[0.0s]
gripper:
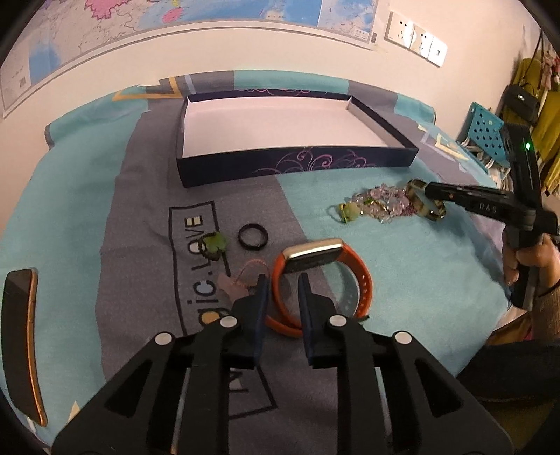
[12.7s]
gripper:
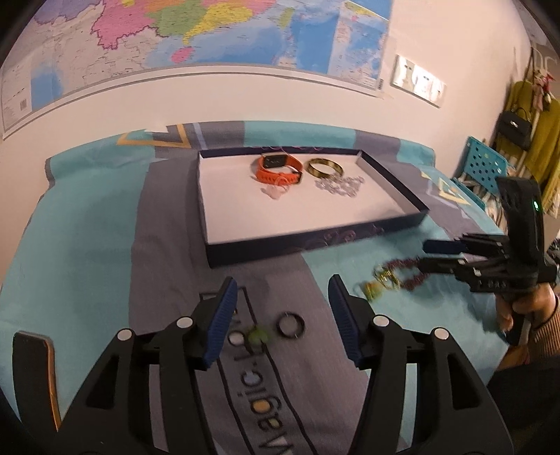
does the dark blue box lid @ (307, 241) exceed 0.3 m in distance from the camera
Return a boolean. False
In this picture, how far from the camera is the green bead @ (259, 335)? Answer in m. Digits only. 0.141
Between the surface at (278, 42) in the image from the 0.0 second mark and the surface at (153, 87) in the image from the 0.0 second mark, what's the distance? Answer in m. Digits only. 0.253
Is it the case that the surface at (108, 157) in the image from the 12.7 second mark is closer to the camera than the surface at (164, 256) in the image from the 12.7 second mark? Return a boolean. False
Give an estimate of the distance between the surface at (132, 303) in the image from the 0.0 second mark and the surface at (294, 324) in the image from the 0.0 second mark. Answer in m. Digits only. 0.106
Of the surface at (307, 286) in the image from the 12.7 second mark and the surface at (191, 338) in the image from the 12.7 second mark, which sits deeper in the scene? surface at (307, 286) in the image from the 12.7 second mark
